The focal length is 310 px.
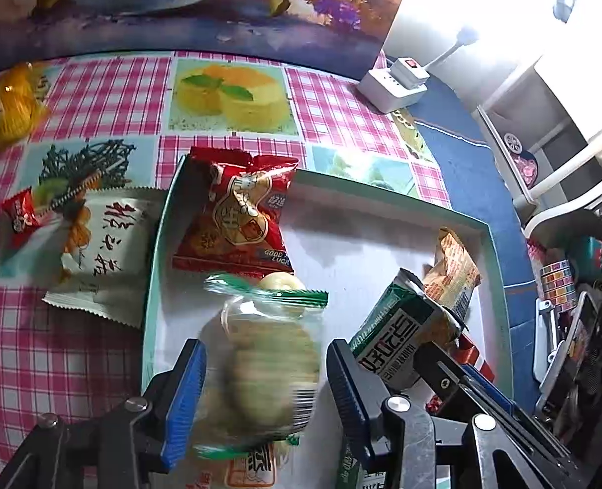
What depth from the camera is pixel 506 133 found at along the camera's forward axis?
54.4 centimetres

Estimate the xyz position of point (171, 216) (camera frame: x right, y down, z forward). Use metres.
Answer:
(-0.074, -0.017, 0.166)

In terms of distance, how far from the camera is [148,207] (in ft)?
0.564

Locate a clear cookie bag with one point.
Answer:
[265, 360]

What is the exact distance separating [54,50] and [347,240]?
372 mm

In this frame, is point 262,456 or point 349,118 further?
point 349,118

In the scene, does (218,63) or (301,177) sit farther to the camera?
(218,63)

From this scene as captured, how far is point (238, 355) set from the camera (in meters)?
0.105

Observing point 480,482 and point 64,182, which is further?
point 64,182

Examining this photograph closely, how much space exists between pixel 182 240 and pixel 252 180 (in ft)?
0.176

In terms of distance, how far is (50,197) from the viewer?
0.163 m

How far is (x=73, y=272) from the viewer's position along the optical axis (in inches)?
5.47

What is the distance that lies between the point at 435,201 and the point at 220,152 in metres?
0.224

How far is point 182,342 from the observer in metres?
0.161

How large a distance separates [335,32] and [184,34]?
0.546 ft

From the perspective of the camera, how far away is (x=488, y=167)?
0.392m

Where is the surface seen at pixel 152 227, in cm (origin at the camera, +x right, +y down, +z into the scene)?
(-8.8, -1.1, 16.7)

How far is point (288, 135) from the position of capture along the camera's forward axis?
0.259m
